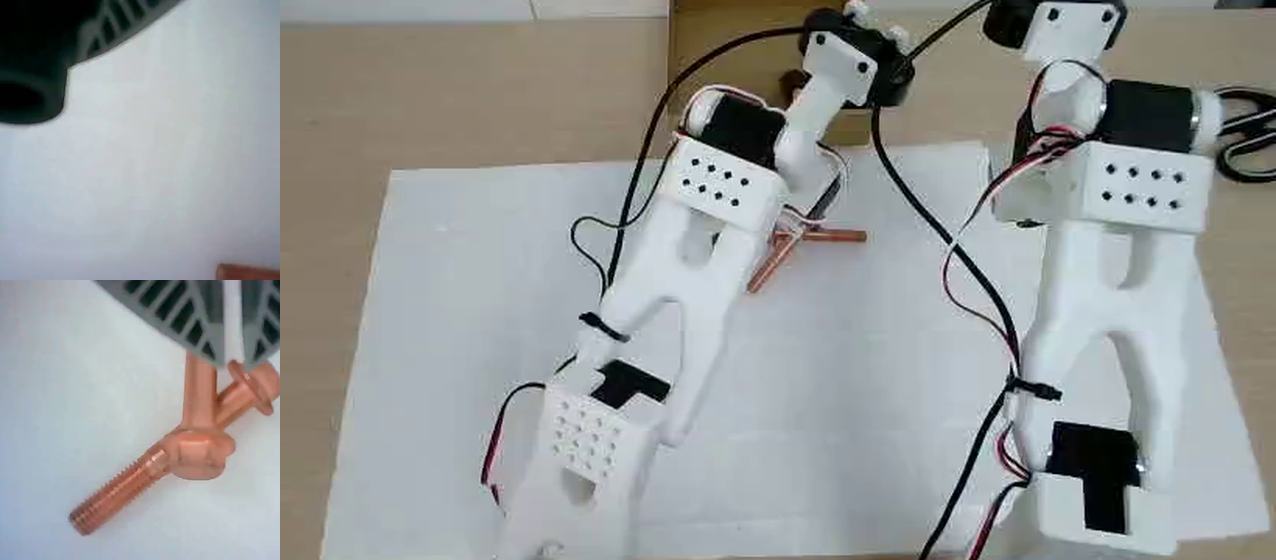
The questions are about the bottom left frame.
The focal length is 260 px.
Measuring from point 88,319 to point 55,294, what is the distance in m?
0.02

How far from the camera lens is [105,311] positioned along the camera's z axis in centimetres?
15.7

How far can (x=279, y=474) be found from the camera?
0.579ft

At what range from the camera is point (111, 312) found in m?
0.16

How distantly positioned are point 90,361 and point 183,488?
4.16 inches

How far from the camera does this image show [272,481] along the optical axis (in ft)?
0.58

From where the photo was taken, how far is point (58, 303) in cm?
15.8

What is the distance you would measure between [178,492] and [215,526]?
0.04m

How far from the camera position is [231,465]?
17.8 cm

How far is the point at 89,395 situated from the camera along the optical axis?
0.17 metres

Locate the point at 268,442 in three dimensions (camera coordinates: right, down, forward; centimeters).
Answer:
(8.4, 1.5, 17.2)

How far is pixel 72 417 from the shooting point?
0.18m

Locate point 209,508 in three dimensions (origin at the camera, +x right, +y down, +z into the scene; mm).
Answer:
(49, 63, 187)

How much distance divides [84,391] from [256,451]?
119mm

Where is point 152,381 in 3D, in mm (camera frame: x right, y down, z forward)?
(8, -24, 166)

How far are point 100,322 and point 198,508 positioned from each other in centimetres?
14.0

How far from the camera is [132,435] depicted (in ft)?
0.58
